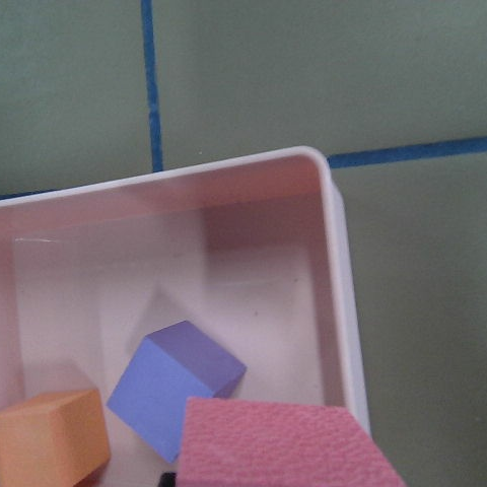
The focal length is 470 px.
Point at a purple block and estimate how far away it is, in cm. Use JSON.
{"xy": [179, 364], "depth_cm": 30.4}
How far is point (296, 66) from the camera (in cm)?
33.9
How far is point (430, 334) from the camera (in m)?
0.308
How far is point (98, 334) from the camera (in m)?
0.401
